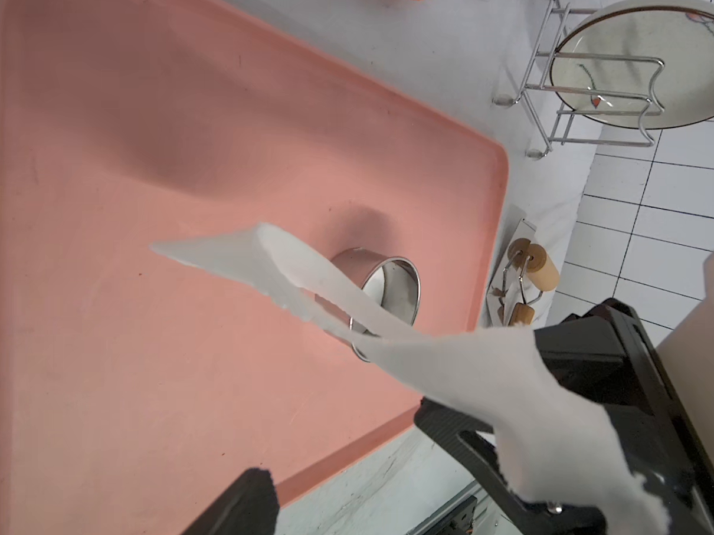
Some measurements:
In the wrist camera view, aligning the jaws with the pink tray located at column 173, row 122 takes a move of 107 mm to the left and 57 mm up.
The gripper's remaining advance to be level with the pink tray is 118 mm.
